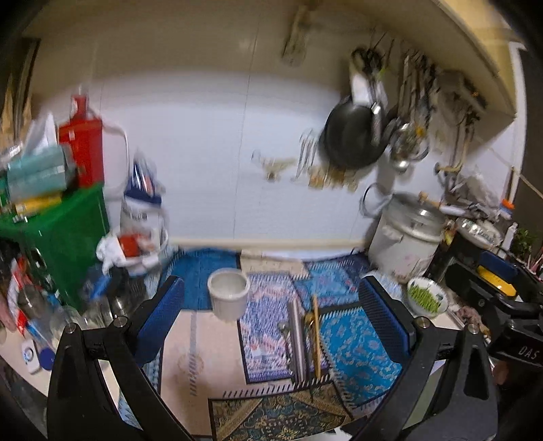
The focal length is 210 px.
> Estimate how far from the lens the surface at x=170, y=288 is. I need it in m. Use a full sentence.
The estimated depth of the surface at x=170, y=288 from the camera is 0.097 m.
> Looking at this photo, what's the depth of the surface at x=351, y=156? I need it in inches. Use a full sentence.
Along the camera's viewing axis, the surface at x=351, y=156 is 22.0 in out.
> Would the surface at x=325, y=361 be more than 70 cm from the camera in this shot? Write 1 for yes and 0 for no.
0
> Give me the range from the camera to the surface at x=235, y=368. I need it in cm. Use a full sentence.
The camera sees the surface at x=235, y=368 at a depth of 32.6 cm.
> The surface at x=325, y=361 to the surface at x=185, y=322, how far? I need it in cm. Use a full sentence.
The surface at x=325, y=361 and the surface at x=185, y=322 sit about 32.1 cm from each other.
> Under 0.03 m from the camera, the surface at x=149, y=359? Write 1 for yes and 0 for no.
0
